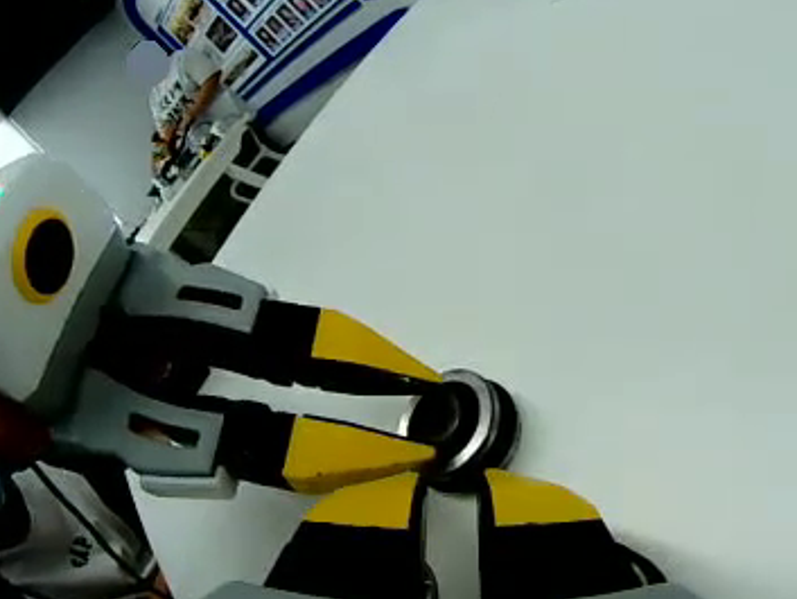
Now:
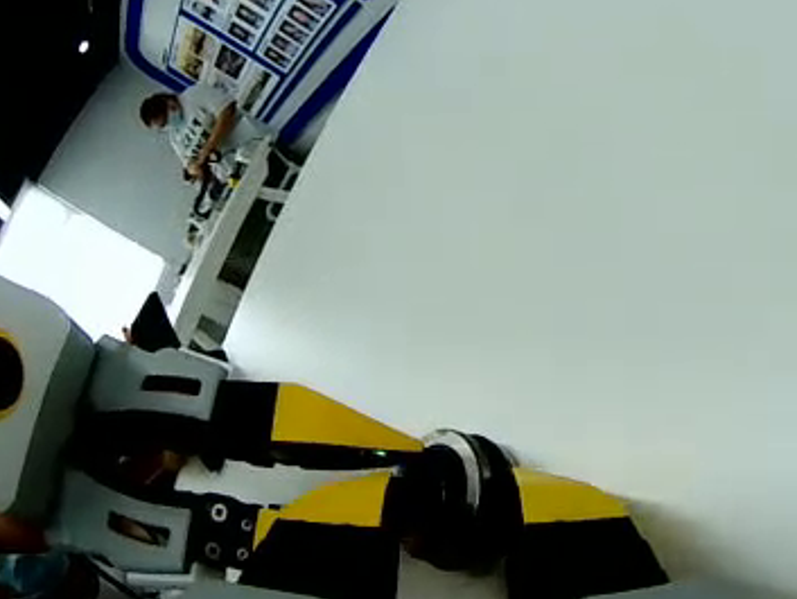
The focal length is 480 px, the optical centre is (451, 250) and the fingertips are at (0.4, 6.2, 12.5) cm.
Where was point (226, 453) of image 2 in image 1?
[250, 369]
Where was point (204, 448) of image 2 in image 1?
[236, 361]
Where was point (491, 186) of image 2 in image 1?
[496, 188]
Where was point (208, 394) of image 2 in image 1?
[250, 309]
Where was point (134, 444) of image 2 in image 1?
[163, 350]
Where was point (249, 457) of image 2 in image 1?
[271, 377]
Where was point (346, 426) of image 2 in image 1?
[379, 352]
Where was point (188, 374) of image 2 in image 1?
[228, 289]
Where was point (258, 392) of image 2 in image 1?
[300, 313]
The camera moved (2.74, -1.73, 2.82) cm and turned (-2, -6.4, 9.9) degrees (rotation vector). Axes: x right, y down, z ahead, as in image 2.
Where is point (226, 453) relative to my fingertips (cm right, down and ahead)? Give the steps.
In image 1: (250, 369)
Lens distortion: too large to triangulate
Depth by eye ≈ 13.2 cm
Right of the camera ≈ -7.2 cm
Down from the camera ≈ 6.5 cm
Offset = (right, down, depth) − fingertips = (-7.2, 6.5, 13.2) − (0.4, 6.2, 12.5) = (-7.6, 0.3, 0.7) cm
Between the fingers? no
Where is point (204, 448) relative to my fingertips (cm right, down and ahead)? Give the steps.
In image 1: (236, 361)
Lens distortion: too large to triangulate
Depth by eye ≈ 13.3 cm
Right of the camera ≈ -8.1 cm
Down from the camera ≈ 6.5 cm
Offset = (right, down, depth) − fingertips = (-8.1, 6.5, 13.3) − (0.4, 6.2, 12.5) = (-8.5, 0.3, 0.8) cm
Between the fingers? no
